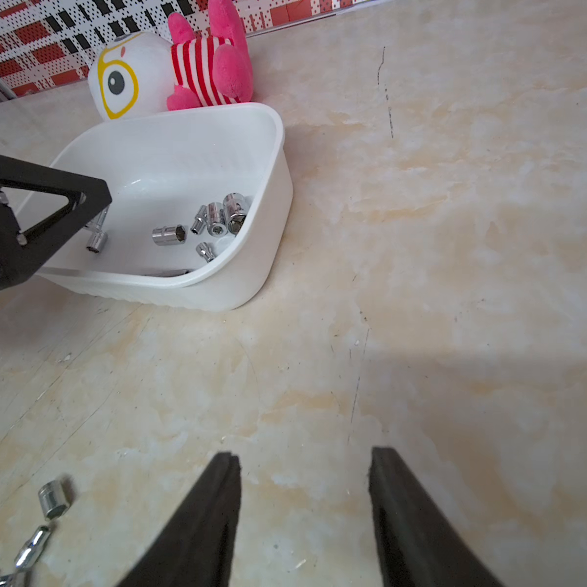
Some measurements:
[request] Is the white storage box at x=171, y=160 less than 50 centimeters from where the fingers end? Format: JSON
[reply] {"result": true}
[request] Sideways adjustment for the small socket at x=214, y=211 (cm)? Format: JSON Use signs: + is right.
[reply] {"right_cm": -8.0}
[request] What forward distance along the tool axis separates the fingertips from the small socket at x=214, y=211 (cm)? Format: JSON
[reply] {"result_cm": 23.6}
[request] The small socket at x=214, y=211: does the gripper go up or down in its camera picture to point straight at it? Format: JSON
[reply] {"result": "up"}
